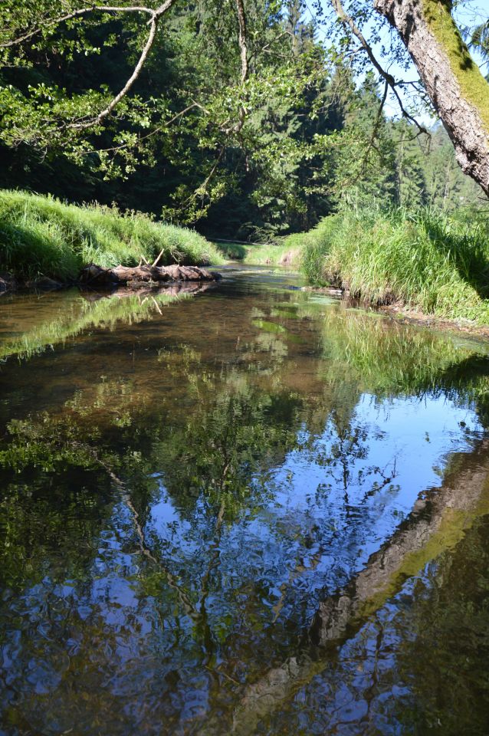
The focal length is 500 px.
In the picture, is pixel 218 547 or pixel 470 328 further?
pixel 470 328

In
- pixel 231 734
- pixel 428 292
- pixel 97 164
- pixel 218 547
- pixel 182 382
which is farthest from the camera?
pixel 97 164

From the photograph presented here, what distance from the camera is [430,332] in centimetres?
682

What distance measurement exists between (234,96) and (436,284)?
410 cm

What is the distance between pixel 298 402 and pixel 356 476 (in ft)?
3.89

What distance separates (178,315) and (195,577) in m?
6.01

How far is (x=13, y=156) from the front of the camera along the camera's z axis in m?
21.8

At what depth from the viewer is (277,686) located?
1.17 metres

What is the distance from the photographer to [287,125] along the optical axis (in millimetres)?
45281

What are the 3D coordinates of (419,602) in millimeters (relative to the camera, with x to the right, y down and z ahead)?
(515, 689, 1482)

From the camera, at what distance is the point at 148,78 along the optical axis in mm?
32375

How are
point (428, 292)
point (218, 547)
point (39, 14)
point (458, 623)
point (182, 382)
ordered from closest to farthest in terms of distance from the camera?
1. point (458, 623)
2. point (218, 547)
3. point (182, 382)
4. point (39, 14)
5. point (428, 292)

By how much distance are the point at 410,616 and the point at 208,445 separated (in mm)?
1428

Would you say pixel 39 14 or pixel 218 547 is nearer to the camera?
pixel 218 547

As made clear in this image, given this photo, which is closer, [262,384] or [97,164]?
[262,384]

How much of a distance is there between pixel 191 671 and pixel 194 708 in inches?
3.9

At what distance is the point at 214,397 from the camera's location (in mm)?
3498

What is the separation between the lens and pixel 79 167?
25.7 metres

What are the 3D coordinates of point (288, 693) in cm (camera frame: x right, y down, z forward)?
(10, 74, 115)

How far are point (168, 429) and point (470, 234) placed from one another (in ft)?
23.6

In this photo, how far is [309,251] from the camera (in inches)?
560

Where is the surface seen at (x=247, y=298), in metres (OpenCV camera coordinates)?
(0.05, -1.39, 10.12)

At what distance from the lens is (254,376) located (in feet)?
13.5
